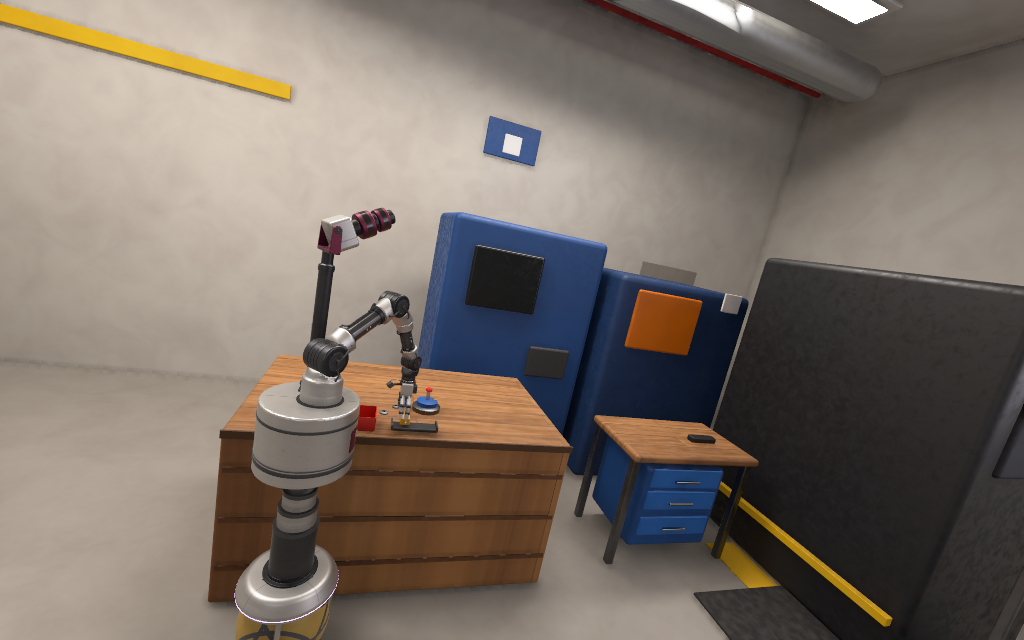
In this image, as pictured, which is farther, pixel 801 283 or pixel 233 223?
pixel 233 223

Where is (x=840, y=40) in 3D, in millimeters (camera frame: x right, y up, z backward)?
(3017, 2567, -3884)

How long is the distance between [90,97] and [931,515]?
6.112m

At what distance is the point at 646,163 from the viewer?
4.701 m

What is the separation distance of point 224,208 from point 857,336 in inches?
190.88

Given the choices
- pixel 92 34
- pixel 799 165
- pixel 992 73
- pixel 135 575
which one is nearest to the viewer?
pixel 135 575

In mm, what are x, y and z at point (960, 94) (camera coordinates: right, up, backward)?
(3933, 1977, -3708)

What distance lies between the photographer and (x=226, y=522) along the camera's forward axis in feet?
5.928

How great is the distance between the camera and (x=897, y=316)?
2.341 metres

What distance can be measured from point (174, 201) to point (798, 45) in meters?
5.362

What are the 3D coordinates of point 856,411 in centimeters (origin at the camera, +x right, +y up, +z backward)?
(201.1, -53.4, -246.8)

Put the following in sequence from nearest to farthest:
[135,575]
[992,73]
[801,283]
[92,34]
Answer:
1. [135,575]
2. [801,283]
3. [92,34]
4. [992,73]

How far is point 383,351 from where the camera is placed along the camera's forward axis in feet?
14.385

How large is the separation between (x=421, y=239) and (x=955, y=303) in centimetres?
383.8

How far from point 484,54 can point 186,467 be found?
13.487 ft

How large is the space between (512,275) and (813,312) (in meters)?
2.038

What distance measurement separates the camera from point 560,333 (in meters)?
3.419

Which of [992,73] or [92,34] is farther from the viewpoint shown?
[992,73]

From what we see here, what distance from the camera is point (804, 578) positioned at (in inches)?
102.87

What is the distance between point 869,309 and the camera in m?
2.478

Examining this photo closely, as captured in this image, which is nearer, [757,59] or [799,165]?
[757,59]

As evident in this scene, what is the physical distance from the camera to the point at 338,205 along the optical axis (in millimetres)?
3948

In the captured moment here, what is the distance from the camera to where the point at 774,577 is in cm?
279.7
